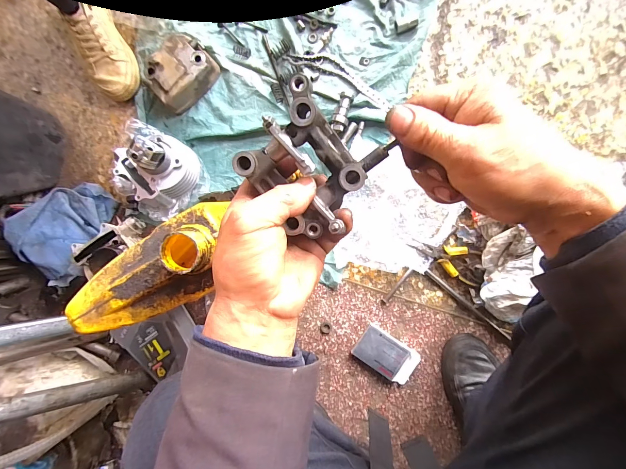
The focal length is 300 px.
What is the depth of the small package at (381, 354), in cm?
55.8
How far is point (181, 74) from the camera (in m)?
0.56
